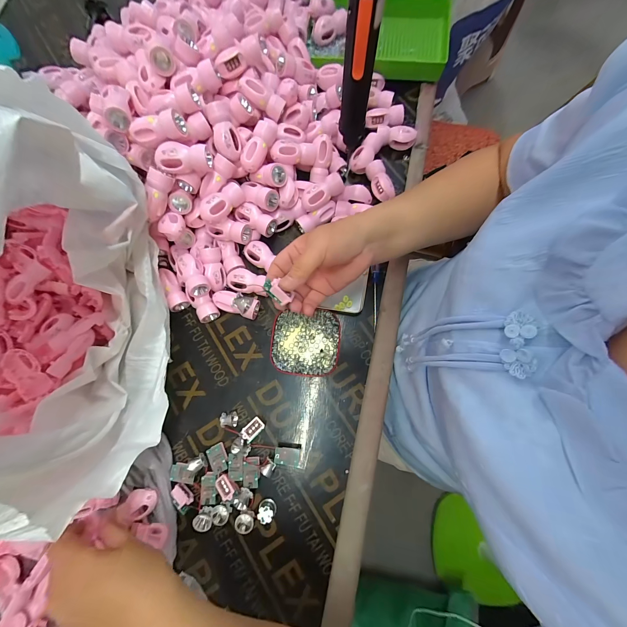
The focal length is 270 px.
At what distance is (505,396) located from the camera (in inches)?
7.98

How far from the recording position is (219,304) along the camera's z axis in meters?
0.397

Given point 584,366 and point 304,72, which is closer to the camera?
point 584,366

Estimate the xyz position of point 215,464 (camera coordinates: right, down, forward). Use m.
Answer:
(-0.130, 0.200, 0.359)

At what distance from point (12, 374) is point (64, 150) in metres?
0.274

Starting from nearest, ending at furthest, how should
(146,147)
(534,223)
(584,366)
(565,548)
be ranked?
(565,548)
(584,366)
(534,223)
(146,147)

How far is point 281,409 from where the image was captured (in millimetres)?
388

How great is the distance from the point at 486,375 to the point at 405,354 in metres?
0.134

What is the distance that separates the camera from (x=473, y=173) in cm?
32.8

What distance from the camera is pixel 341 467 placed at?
36.9 cm

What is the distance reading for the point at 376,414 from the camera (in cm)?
37.0

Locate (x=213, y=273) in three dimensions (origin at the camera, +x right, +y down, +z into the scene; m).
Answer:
(-0.146, -0.058, 0.396)

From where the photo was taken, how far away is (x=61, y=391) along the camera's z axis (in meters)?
0.328

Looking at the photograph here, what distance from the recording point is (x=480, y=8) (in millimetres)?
721

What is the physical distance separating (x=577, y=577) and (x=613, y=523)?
0.114 ft

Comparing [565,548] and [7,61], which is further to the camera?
[7,61]

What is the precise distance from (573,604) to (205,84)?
58.3 centimetres

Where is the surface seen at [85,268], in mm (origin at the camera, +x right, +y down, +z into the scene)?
(-269, -53, 319)

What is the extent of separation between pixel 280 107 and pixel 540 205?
36.3 centimetres

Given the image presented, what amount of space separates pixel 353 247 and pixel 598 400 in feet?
0.749

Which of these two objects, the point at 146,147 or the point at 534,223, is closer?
the point at 534,223

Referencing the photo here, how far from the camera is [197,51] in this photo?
368mm

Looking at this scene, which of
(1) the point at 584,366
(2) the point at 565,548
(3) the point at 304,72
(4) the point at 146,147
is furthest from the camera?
(3) the point at 304,72
